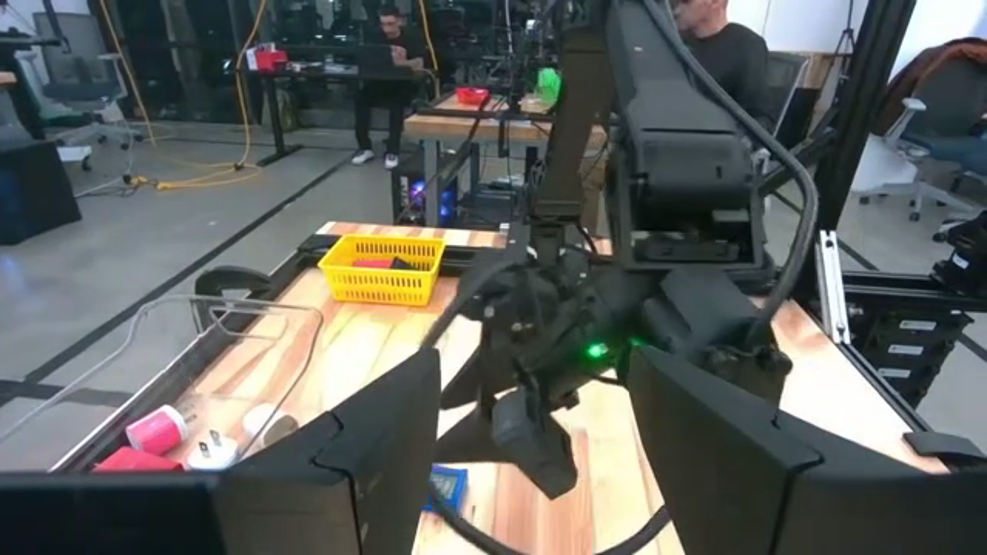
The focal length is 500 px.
Would the blue charger block at pixel (448, 478) remain out ahead of the end effector after it moves 0.17 m forward?
=> Yes
how much do we shift the wrist sideways to center the fingers on the blue charger block at pixel (448, 478)
In metres, please.
=> Looks like 0.05 m left.
How much up-down offset separates the blue charger block at pixel (448, 478) from the TCP's approach line in the tool frame? In metres, please.
=> Go 0.24 m down.
